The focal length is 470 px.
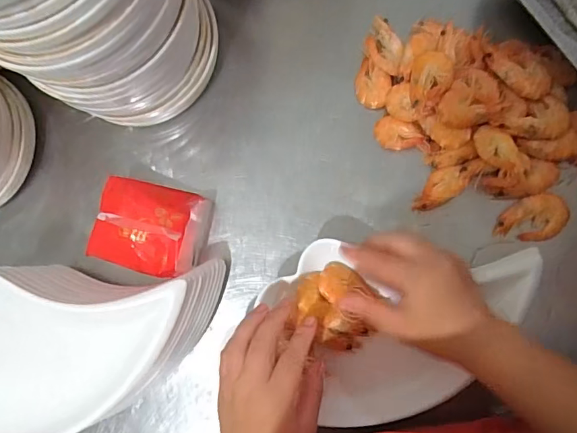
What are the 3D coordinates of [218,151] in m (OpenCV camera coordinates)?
(-0.083, -0.077, 0.556)

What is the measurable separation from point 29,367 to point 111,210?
0.173m

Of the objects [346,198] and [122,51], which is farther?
[346,198]

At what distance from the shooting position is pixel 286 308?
1.355 ft

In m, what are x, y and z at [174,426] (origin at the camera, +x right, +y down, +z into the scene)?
(-0.128, 0.236, 0.528)

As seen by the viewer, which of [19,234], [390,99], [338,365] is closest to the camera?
[338,365]

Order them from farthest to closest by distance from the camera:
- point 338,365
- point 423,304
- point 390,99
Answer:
point 390,99 → point 338,365 → point 423,304

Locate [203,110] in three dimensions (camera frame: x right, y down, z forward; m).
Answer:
(-0.102, -0.127, 0.566)

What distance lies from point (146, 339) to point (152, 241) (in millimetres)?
103

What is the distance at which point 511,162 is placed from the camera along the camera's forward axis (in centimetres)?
48.2

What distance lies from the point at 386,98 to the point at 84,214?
0.384 metres

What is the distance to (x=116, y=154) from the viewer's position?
57.1cm

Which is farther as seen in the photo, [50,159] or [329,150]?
[50,159]

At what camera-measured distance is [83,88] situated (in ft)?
1.425

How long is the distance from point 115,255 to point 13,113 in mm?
217

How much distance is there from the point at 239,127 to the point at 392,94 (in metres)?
0.180

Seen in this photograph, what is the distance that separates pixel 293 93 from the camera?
1.848 feet

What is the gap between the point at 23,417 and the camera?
461 mm

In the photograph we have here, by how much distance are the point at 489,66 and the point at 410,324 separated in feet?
0.964

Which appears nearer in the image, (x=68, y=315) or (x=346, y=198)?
(x=68, y=315)

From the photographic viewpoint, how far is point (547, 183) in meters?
0.493

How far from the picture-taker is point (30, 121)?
1.875ft

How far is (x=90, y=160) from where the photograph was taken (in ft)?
1.907
